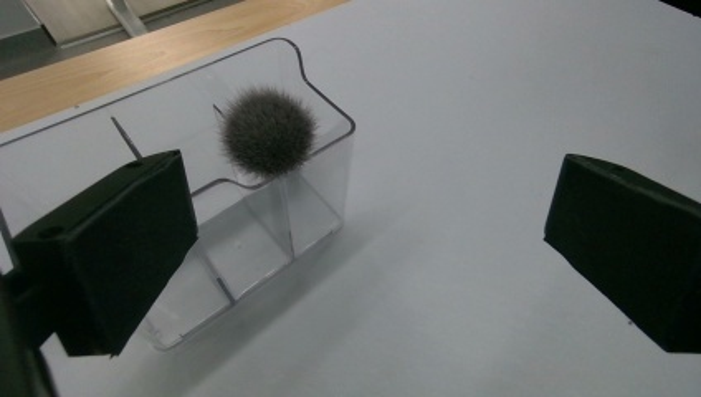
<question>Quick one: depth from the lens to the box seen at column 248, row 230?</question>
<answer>0.175 metres</answer>
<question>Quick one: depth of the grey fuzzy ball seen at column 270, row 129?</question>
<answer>0.101 metres</answer>
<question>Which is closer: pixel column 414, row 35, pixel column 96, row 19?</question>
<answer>pixel column 414, row 35</answer>
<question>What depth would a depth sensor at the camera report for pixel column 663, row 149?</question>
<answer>0.289 metres</answer>
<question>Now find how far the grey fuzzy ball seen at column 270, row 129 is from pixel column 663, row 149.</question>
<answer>0.336 metres</answer>
